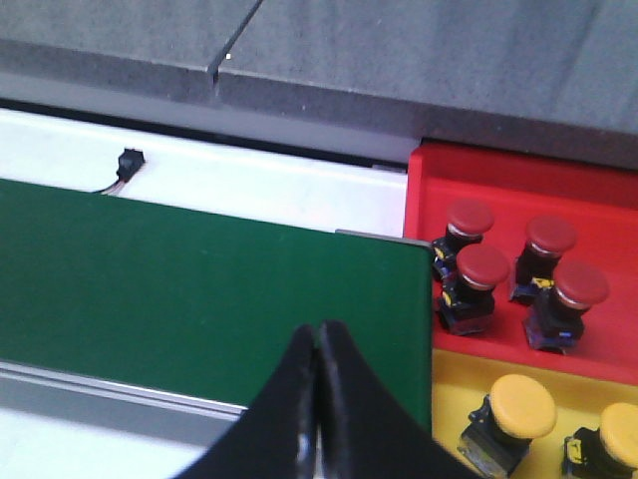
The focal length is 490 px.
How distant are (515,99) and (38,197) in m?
0.443

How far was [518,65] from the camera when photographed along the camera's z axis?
542 mm

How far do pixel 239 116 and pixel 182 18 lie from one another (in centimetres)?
13.9

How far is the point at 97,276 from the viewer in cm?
34.3

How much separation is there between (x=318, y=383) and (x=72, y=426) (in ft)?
1.062

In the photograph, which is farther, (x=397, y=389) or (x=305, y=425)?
(x=397, y=389)

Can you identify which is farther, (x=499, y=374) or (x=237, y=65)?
(x=237, y=65)

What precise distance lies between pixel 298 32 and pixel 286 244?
1.004 ft

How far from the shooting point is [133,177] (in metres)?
0.526

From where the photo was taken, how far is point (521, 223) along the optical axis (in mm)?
500

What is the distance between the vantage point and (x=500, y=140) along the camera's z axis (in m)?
0.492

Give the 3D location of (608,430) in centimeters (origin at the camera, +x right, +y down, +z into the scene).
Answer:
(16.7, 11.5, 28.2)

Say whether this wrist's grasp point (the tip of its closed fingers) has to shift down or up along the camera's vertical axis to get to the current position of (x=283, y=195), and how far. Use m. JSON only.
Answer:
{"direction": "up", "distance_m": 0.067}

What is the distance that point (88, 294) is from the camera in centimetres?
33.2

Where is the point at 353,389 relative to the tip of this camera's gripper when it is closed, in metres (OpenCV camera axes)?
(0.003, -0.005, -0.034)

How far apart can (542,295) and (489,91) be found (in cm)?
22.3

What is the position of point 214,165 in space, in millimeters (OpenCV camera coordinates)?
(-112, -70, 546)

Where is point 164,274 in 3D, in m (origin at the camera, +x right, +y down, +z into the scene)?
(-0.106, 0.033, 0.347)

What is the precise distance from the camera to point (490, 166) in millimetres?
523

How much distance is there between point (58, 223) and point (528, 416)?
34.8cm

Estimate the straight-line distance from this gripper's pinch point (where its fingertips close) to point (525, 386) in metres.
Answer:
0.223

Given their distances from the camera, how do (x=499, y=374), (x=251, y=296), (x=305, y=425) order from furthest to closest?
(x=499, y=374)
(x=251, y=296)
(x=305, y=425)

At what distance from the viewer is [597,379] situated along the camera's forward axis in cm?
35.0

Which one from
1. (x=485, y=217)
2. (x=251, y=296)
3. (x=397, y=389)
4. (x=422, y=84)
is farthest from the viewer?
(x=422, y=84)

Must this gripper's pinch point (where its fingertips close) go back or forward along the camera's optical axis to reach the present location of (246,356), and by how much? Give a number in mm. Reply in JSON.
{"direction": "forward", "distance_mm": 191}

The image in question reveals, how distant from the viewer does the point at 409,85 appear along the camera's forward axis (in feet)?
1.635
